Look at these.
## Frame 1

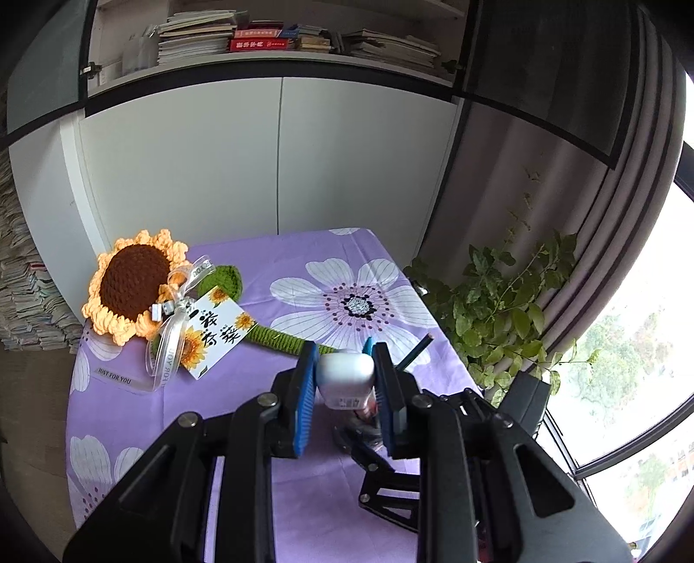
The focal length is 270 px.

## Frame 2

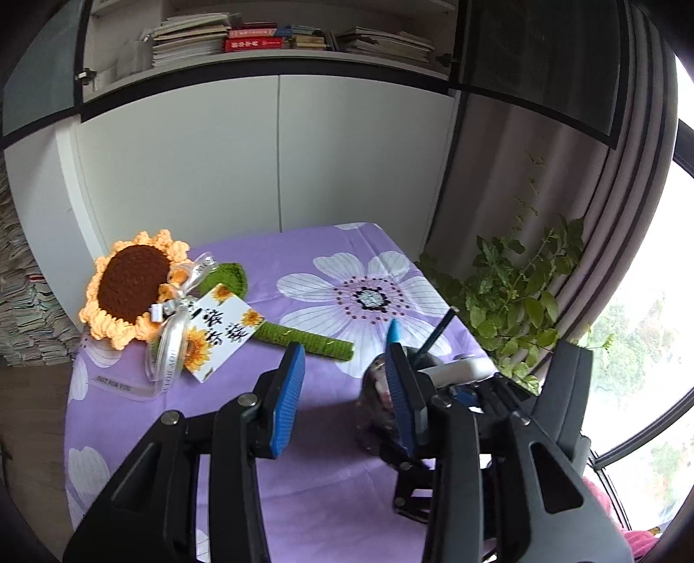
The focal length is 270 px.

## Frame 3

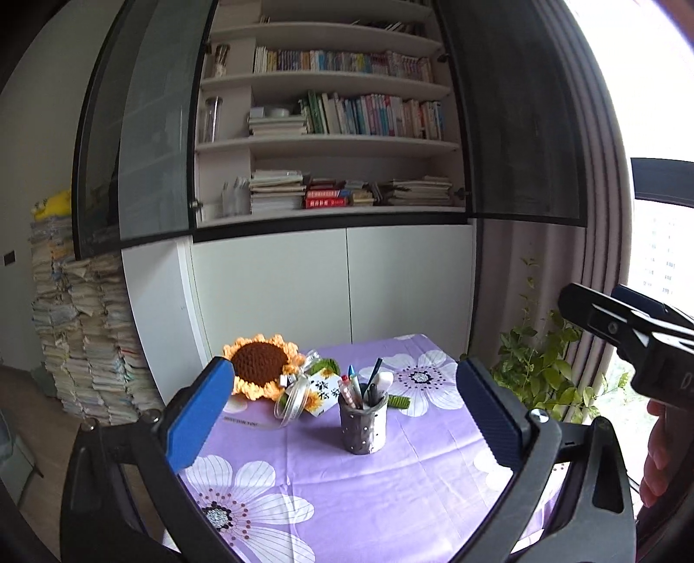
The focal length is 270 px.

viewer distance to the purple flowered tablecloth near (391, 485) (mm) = 288
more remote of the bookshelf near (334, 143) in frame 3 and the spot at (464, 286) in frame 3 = spot at (464, 286) in frame 3
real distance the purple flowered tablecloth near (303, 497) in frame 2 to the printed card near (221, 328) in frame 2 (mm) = 204
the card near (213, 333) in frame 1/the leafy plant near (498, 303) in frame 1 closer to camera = card
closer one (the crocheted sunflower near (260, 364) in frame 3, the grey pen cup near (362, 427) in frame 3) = grey pen cup
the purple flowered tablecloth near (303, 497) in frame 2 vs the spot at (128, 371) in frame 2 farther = spot at (128, 371) in frame 2
